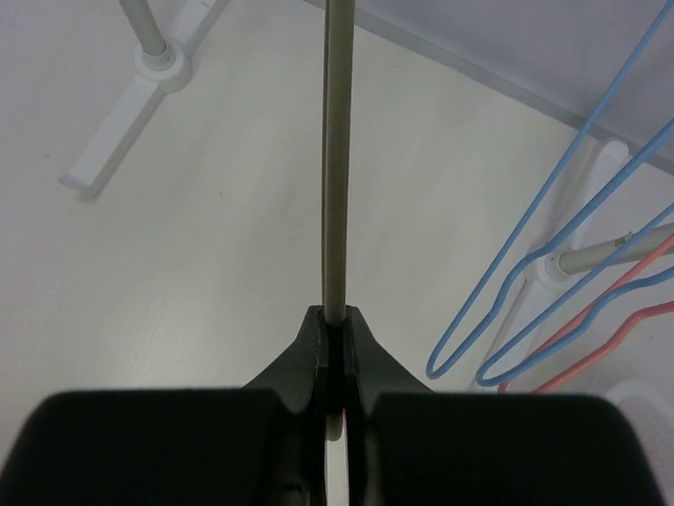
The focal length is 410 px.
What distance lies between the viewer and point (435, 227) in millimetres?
488

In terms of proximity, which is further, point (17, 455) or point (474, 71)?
point (474, 71)

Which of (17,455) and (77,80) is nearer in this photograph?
(17,455)

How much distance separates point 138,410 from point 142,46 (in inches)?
19.80

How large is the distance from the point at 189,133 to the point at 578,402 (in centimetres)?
50.7

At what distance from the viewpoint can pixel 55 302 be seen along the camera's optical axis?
1.422ft

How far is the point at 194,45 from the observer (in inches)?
19.09

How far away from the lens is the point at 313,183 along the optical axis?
0.481m

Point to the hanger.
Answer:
[335, 158]

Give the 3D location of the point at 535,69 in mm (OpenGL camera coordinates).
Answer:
(241, 233, -506)

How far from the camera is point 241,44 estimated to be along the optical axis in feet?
1.634

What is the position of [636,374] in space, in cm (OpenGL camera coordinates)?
(35.3, -14.0, -48.7)

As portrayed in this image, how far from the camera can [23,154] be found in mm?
452

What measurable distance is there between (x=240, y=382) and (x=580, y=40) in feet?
1.714

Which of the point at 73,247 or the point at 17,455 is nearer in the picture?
the point at 17,455

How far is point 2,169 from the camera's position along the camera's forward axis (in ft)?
1.469

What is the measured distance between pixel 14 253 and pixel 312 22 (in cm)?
43.3

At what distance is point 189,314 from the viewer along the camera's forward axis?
446 millimetres
